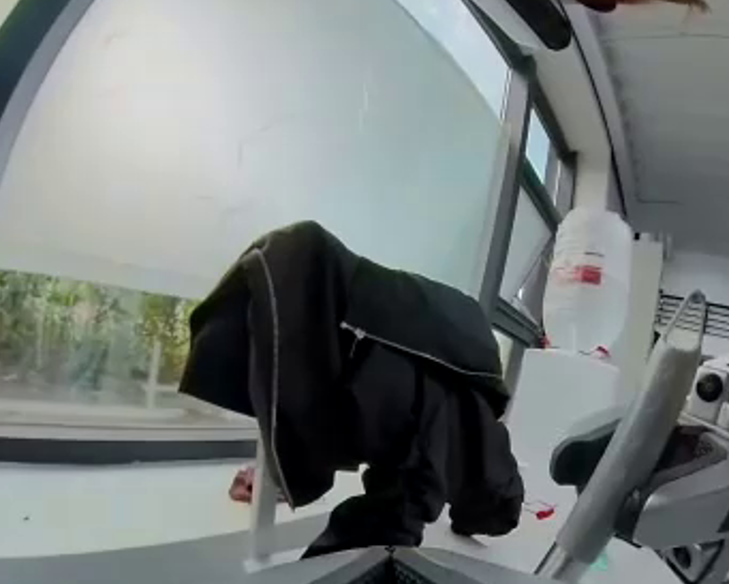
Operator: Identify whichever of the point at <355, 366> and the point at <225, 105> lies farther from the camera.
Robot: The point at <225, 105>.
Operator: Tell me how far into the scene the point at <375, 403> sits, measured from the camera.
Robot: 36.6 cm.
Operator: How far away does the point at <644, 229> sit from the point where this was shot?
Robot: 290.5 cm.
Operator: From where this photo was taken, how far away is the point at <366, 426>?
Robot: 35.4 cm.
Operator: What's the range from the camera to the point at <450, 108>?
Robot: 138.4 cm.
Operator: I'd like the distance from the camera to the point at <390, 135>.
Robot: 115.4 cm.
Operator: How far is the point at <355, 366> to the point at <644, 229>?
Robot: 402.8 cm.
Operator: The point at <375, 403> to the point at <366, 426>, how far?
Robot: 3.0 cm.
